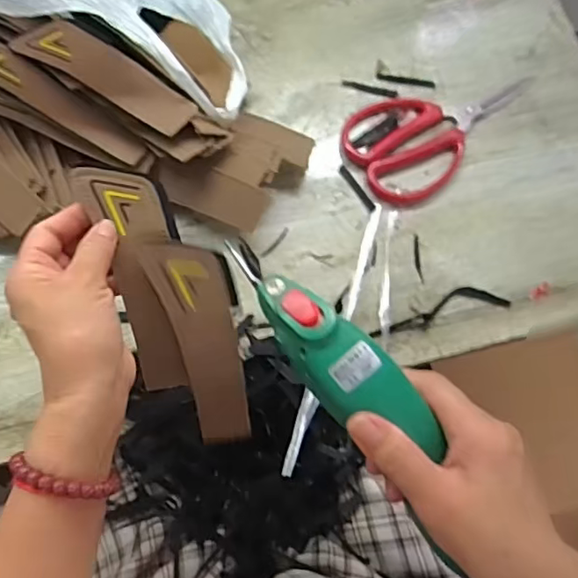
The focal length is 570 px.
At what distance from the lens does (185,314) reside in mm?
366

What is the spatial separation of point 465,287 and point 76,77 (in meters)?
0.361

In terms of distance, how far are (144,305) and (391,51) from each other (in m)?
0.372

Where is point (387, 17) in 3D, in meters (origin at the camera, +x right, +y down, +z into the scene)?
(0.090, -0.260, 0.595)

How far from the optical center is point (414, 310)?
0.489 m

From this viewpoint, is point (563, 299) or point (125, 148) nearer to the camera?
point (125, 148)

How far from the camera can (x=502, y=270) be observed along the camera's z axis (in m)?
0.515

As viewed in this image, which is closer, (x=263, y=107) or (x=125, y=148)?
(x=125, y=148)

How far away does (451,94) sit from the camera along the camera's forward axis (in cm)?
57.3

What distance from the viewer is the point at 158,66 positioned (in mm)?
433

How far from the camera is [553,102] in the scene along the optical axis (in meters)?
0.587

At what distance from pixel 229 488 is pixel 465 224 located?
0.987 ft

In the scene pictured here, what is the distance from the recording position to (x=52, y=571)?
0.883 feet

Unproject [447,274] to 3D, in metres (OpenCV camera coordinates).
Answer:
(0.130, -0.010, 0.509)

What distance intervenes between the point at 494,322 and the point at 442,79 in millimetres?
241

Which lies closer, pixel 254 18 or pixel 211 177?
pixel 211 177

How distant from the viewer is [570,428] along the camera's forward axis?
989 mm

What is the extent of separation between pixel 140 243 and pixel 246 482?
0.205m

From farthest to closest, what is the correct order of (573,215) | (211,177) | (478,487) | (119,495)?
1. (573,215)
2. (211,177)
3. (119,495)
4. (478,487)

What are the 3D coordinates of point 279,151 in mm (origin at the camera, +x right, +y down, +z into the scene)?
(-11, -112, 485)

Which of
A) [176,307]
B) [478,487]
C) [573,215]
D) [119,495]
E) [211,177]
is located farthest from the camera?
[573,215]

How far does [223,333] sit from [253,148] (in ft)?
0.578

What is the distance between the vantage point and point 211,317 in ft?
1.221
